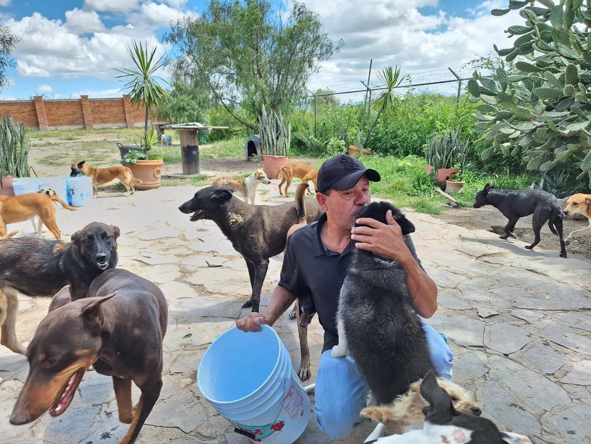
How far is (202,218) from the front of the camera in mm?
4176

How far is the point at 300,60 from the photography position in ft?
57.4

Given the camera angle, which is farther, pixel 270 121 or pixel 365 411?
pixel 270 121

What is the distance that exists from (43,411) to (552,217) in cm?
668

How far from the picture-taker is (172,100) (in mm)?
22812

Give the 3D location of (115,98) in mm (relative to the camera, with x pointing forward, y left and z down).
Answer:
(34406, 16902, -11535)

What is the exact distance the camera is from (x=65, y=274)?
306cm

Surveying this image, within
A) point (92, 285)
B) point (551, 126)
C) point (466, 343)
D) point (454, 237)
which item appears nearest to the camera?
point (92, 285)

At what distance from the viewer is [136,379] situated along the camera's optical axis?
2049 mm

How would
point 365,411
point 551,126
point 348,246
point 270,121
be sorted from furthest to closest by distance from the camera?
point 270,121 → point 551,126 → point 348,246 → point 365,411

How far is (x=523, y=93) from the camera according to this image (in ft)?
19.2

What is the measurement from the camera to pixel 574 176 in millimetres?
8602

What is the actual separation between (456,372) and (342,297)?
5.40 feet

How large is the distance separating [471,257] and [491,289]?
1160 mm

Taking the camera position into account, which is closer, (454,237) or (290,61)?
(454,237)

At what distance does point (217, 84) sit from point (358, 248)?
18179 mm

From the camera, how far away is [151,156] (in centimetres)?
1182

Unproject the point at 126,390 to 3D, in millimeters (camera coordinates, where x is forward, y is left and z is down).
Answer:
(2256, 1040, 1034)

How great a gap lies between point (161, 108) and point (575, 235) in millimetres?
22189

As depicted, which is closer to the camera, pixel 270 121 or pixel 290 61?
pixel 270 121

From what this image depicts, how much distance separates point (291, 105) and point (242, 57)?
313 centimetres

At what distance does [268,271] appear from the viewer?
517 centimetres

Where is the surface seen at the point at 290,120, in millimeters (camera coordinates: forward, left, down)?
(18078, 262, -4969)
